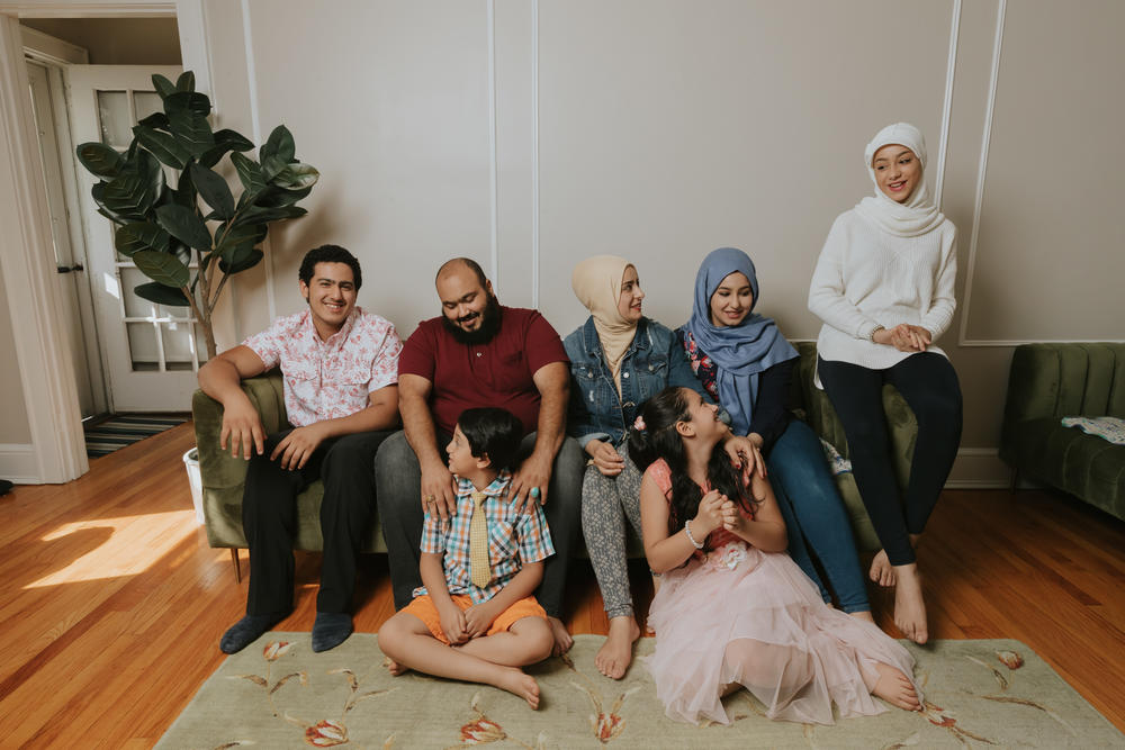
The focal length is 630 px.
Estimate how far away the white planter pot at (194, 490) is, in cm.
243.6
